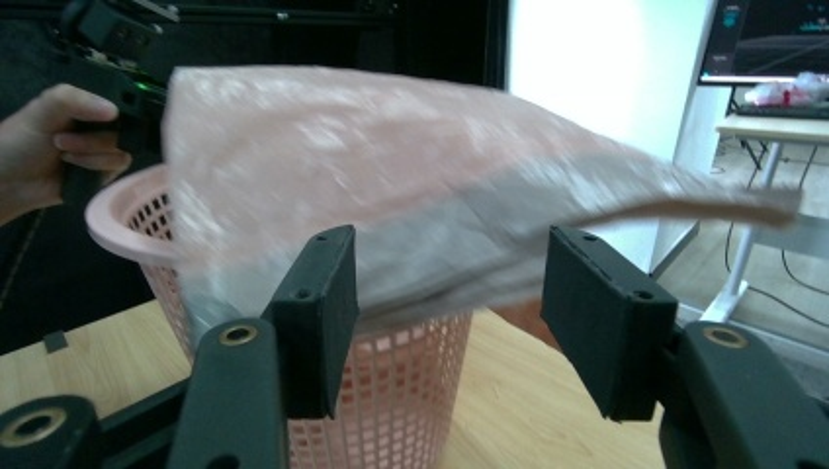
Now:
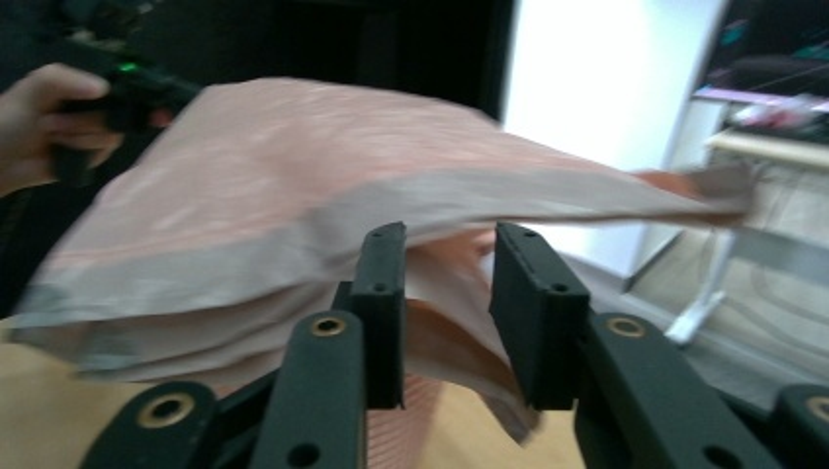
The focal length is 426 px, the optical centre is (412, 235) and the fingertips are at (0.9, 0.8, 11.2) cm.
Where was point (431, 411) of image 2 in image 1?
[451, 410]
